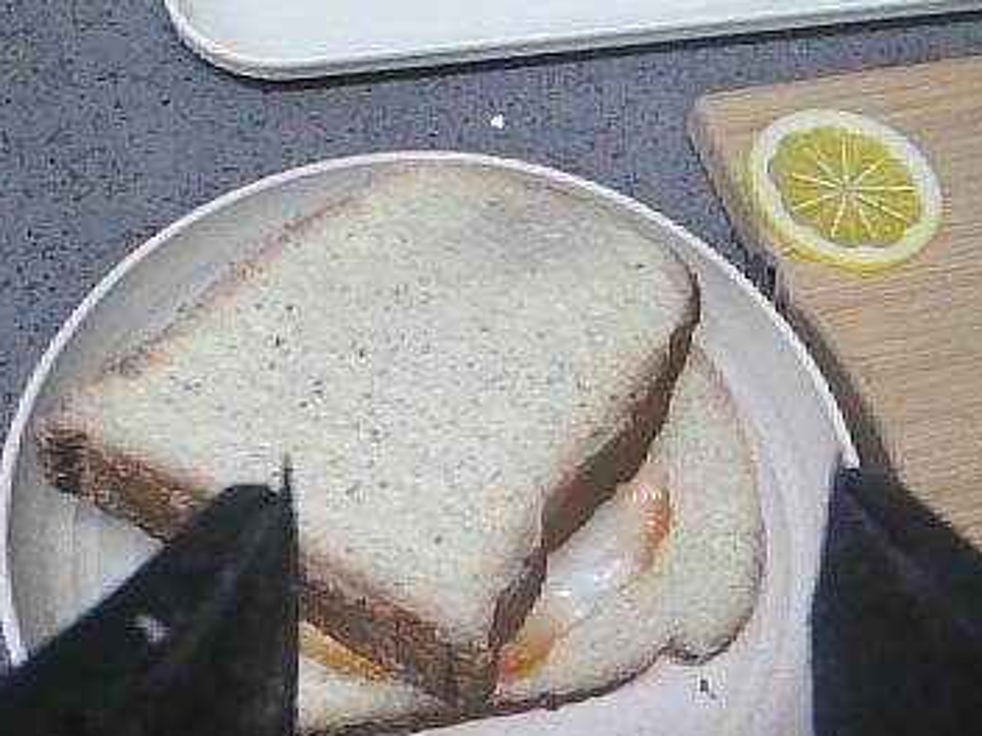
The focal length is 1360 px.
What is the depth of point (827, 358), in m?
0.37
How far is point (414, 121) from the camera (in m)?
0.42
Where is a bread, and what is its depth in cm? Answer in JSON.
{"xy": [458, 341], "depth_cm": 31.1}
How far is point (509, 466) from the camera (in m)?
0.28
